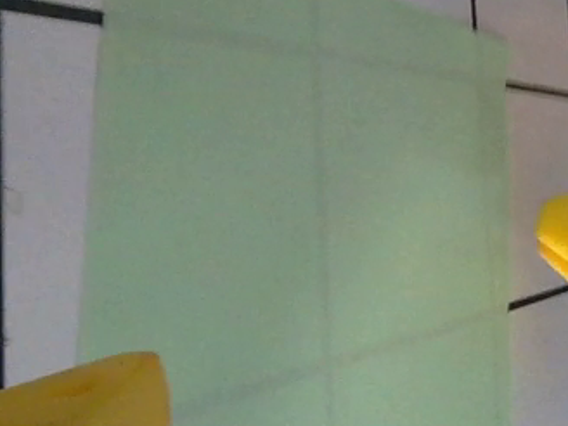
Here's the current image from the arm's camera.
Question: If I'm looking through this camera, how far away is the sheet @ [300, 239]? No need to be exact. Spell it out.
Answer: twenty-two centimetres

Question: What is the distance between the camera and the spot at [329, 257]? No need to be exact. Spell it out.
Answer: twenty-two centimetres

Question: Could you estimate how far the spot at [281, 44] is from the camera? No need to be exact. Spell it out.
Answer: twenty-one centimetres

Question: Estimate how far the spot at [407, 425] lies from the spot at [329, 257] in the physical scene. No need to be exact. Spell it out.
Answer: seven centimetres

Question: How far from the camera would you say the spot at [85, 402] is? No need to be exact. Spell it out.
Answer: eight centimetres

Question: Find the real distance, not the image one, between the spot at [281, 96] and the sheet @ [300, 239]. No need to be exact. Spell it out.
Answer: four centimetres

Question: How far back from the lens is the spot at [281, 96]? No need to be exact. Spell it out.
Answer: twenty-one centimetres

